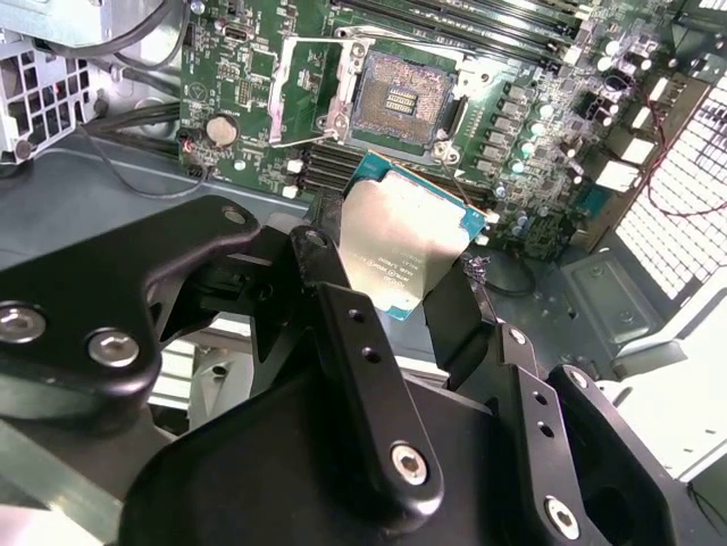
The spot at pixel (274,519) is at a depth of 0.056 meters.
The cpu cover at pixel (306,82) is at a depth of 0.291 meters.
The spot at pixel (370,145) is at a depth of 0.313 meters.
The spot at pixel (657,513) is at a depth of 0.084 meters.
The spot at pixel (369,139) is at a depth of 0.311 meters.
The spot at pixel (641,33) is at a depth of 0.269 meters.
